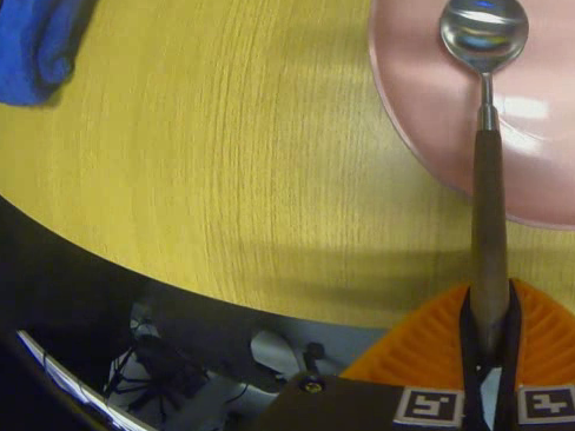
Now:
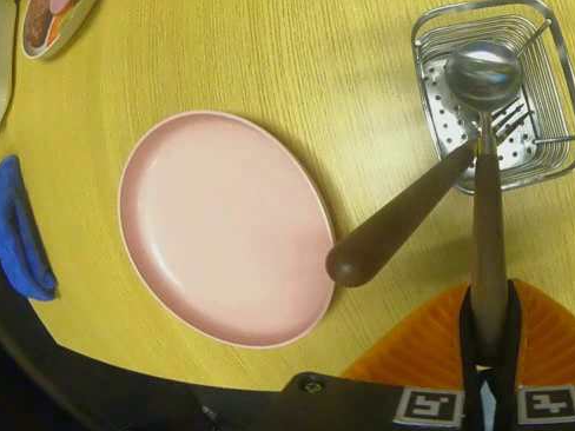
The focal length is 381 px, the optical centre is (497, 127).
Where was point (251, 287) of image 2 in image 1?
[574, 139]
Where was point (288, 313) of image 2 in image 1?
out of view
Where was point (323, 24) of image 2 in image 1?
out of view
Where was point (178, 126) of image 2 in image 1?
out of view
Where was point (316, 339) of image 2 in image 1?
out of view
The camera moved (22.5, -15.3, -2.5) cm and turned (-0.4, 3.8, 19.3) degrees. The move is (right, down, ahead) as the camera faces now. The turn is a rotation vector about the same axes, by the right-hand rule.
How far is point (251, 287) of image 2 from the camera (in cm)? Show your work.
Same point in image 1: (574, 139)
Lens distortion: too large to triangulate
Depth: about 22.9 cm
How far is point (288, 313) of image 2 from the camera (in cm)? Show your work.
Same point in image 1: out of view, so can't triangulate
Depth: about 22.8 cm
